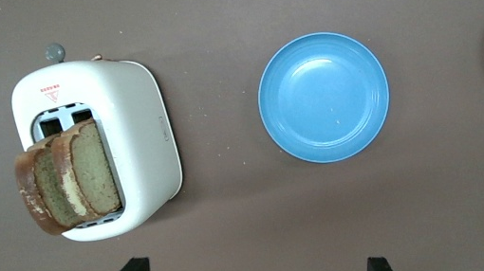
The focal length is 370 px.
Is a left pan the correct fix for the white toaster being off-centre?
yes

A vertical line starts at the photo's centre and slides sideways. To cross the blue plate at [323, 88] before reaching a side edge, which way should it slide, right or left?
right

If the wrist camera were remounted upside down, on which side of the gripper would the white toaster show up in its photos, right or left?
right

